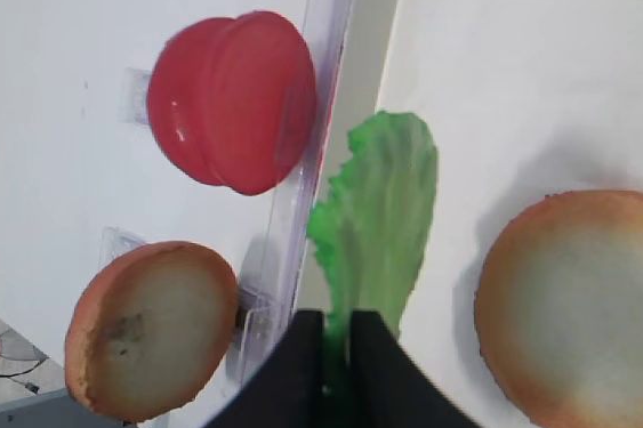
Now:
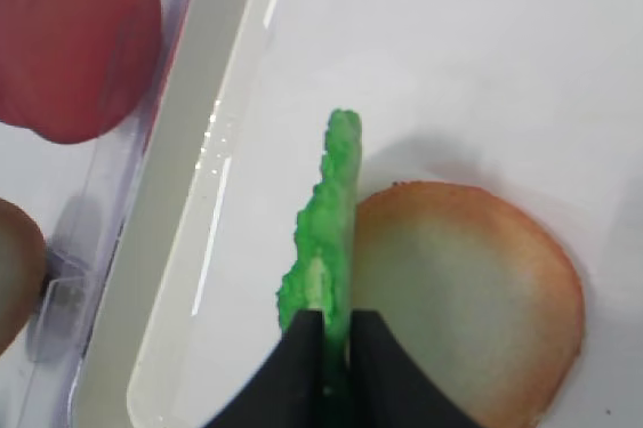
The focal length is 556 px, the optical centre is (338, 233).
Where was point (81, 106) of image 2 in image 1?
[262, 163]
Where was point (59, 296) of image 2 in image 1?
[254, 324]
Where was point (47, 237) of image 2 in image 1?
[237, 276]
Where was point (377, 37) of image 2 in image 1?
[512, 61]
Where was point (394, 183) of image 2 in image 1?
[547, 195]
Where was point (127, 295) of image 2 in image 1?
hidden
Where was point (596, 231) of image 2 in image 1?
out of view
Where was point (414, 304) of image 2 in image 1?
[579, 307]
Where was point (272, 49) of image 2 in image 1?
[413, 89]
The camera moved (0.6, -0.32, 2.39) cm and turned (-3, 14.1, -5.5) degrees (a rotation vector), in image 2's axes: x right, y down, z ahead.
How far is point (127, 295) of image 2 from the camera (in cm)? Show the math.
Match in image 1: hidden, so can't triangulate
Depth: about 24.8 cm
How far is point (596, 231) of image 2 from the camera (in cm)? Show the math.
Match in image 1: out of view, so can't triangulate
Depth: about 19.0 cm
